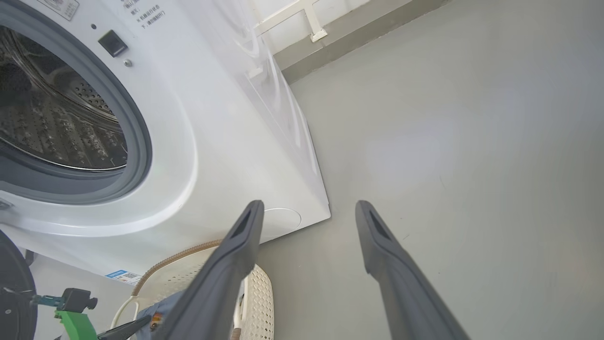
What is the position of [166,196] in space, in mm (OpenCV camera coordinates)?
(-231, 43, 395)

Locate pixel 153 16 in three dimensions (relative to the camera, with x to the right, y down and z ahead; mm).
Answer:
(-138, -144, 209)

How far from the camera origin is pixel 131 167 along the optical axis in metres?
0.342

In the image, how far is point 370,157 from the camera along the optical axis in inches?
21.39

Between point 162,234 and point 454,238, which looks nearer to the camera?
point 454,238

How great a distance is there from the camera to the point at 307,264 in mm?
453

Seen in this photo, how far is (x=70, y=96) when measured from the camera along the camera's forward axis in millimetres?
536

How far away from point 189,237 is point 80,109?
1.412ft

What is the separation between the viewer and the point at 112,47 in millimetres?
234

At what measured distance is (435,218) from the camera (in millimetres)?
395

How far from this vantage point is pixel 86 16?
8.35 inches

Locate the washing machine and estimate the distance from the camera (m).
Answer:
[222,123], 0.294 m

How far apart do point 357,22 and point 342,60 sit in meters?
0.156

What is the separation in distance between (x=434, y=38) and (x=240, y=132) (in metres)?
0.766

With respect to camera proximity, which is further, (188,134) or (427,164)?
(427,164)

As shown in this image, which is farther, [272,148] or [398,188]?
[398,188]

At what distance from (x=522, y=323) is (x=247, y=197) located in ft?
1.350

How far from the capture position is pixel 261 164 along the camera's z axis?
1.139 feet
